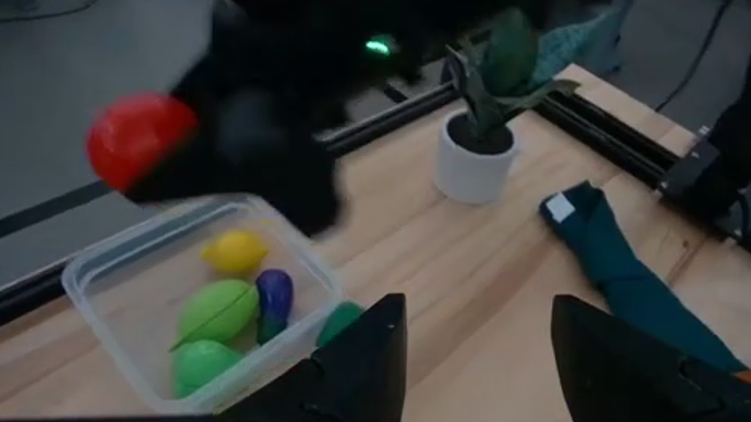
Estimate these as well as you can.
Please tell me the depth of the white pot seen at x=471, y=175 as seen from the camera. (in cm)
58.0
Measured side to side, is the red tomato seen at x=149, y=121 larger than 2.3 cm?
yes
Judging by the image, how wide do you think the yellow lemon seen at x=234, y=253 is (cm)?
4.6
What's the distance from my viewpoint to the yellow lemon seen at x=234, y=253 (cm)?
46.4
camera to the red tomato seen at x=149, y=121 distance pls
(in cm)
23.9
